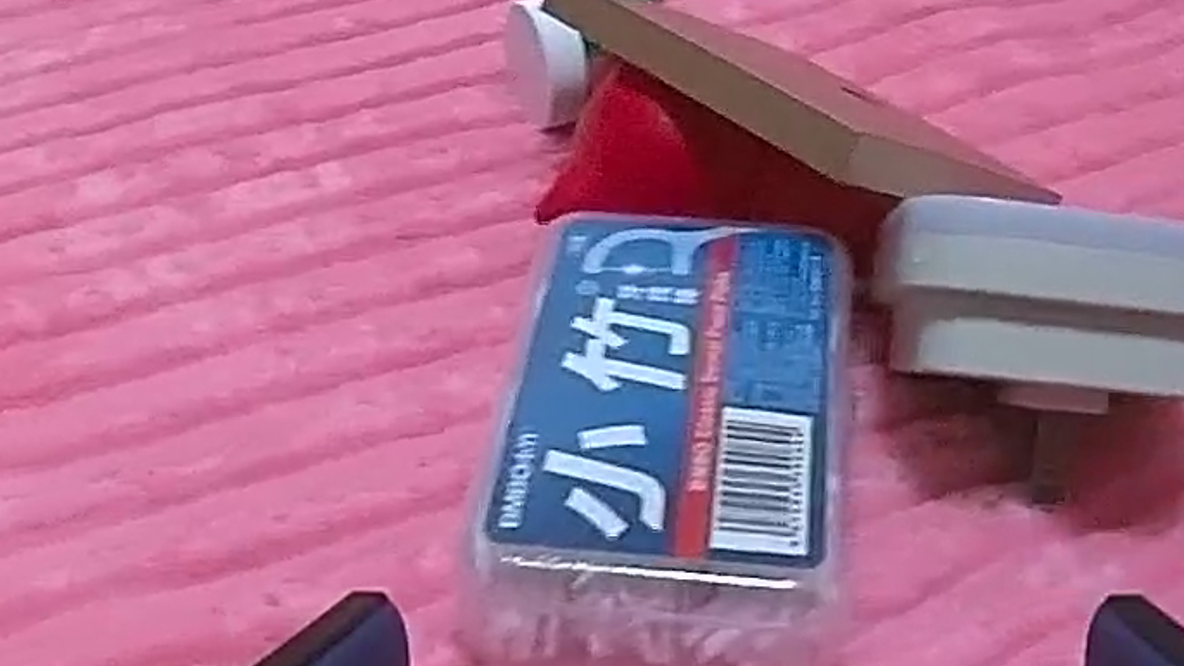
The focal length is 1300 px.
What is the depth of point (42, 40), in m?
0.31
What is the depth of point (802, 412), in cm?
19.5
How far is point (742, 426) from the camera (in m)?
0.19
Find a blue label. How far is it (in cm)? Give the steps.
Pixel: (673, 400)
Edges: (519, 378), (830, 403)
Apparent span = √((830 − 519)² + (403 − 378)²) = 312 px
Physical span ≈ 4.8 cm
Distance from the camera = focal length × physical span / apparent span = 1300 × 4.8 / 312 = 20.0 cm
